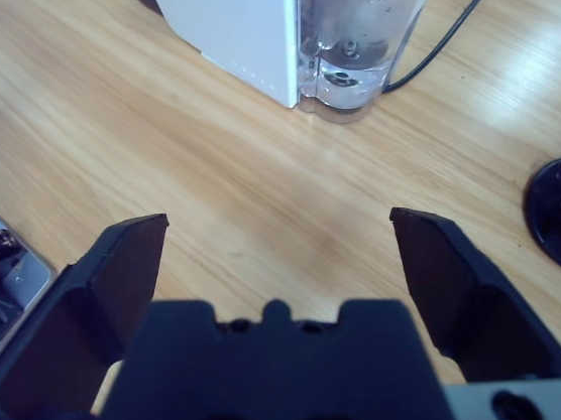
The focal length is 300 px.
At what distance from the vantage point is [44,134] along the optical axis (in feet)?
1.079

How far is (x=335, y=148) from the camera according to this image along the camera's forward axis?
0.994 ft

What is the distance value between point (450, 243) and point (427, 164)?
0.231 m

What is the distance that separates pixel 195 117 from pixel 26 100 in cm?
20.5

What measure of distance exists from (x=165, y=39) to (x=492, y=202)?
384 mm

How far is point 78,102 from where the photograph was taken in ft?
1.107

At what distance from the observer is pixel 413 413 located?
3.9 centimetres

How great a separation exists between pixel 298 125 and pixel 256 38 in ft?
0.285

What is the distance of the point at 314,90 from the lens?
0.284 meters

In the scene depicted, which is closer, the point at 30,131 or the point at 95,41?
the point at 30,131

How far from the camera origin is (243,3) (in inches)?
9.12

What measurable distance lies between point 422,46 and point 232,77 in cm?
20.3

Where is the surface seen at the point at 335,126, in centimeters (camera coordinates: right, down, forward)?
(5.5, -8.4, 31.0)

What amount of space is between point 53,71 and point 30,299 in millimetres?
262

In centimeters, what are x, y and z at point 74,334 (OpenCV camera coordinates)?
(-5.0, 3.0, 6.9)

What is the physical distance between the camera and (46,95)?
0.344m

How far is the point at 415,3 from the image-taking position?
20.2cm

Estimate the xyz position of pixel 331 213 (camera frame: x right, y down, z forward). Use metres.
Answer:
(0.048, 0.003, 0.284)

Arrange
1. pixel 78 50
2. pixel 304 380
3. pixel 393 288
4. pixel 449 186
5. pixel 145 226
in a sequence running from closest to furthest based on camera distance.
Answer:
pixel 304 380
pixel 145 226
pixel 393 288
pixel 449 186
pixel 78 50

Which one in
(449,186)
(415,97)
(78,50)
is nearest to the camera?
(449,186)

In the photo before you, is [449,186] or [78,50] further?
[78,50]

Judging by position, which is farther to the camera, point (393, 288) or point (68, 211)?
point (68, 211)

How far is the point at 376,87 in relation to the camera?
0.273m
